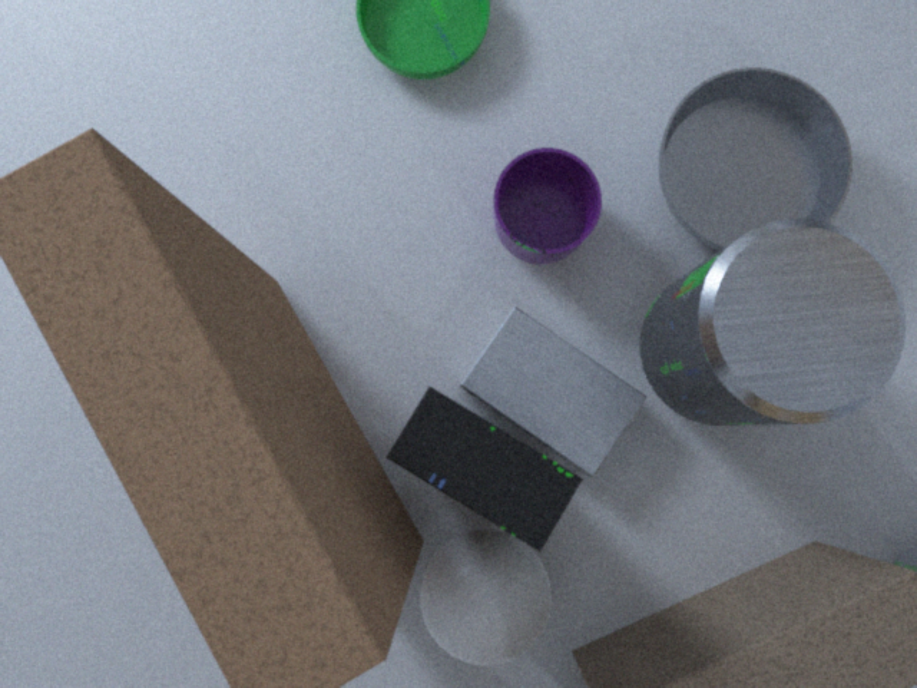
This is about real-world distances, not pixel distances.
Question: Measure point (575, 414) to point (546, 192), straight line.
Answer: 109mm.

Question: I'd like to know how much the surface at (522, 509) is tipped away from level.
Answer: 0°.

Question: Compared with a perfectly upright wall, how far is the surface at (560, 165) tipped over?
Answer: 3°.

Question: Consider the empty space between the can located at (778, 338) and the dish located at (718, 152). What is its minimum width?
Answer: 4mm.

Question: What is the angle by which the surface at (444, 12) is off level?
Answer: 0°.

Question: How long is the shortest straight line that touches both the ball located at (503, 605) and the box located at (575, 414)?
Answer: 41mm.

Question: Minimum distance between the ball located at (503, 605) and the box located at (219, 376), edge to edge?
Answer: 6mm.

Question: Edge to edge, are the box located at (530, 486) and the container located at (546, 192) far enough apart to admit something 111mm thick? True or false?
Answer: False.

